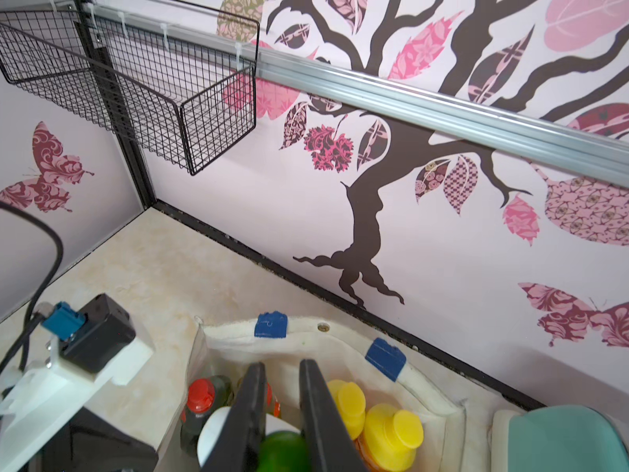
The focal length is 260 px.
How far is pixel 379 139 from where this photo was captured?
40.2 centimetres

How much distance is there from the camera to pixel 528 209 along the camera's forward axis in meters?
0.39

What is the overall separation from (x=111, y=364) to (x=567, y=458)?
530 millimetres

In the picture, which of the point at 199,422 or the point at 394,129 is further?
the point at 394,129

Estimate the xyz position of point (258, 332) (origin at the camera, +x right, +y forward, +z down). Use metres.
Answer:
(-0.070, 0.317, 0.108)

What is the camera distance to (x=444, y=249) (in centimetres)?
48.6

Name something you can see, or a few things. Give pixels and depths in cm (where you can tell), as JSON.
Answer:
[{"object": "black wire basket", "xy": [119, 85]}, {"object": "mint-and-steel toaster", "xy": [565, 437], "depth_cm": 39.8}]

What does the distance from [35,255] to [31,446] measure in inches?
22.78

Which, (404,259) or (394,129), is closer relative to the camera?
(394,129)

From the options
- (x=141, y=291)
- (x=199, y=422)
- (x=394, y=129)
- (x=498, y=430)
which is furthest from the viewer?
(x=141, y=291)

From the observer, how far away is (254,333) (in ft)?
1.05

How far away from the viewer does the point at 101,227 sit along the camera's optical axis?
619 mm

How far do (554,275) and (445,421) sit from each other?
0.30 m

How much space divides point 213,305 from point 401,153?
450 mm

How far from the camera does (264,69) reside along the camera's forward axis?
35.3 cm

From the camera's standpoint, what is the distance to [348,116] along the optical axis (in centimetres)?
39.6

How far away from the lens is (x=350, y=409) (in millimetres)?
268

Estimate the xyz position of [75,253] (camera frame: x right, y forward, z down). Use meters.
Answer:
(-0.584, 0.579, 0.040)
